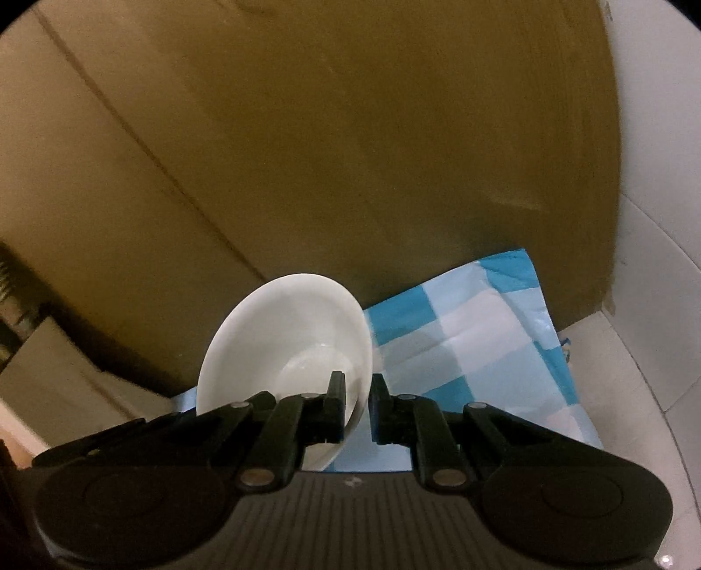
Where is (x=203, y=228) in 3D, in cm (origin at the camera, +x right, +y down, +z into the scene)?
(-11.5, -5.9, 23.1)

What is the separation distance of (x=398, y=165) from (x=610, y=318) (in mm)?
436

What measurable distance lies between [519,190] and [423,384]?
0.180 metres

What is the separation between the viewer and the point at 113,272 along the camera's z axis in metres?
0.236

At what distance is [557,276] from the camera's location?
32.6 cm

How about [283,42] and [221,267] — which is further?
[221,267]

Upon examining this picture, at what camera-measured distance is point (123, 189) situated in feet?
0.630

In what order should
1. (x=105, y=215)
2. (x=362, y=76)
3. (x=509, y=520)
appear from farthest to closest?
1. (x=105, y=215)
2. (x=362, y=76)
3. (x=509, y=520)

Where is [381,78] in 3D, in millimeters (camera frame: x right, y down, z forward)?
(18, -143, 172)

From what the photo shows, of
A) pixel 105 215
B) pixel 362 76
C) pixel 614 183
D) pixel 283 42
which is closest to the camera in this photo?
pixel 283 42

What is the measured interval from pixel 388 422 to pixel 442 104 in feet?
0.659

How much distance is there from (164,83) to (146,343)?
0.849 feet

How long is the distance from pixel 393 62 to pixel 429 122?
0.162ft

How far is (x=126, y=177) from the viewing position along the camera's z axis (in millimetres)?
186

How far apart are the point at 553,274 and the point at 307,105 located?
30.7 cm

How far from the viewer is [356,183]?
223 mm

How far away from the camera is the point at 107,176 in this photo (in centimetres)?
18.0

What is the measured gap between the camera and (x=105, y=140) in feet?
0.532

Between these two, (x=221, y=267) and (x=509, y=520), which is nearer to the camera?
(x=509, y=520)

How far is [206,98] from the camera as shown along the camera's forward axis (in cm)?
16.2

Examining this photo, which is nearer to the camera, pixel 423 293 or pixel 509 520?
pixel 509 520

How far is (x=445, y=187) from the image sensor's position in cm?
23.4

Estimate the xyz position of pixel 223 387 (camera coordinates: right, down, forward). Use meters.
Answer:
(-0.073, 0.047, 0.171)
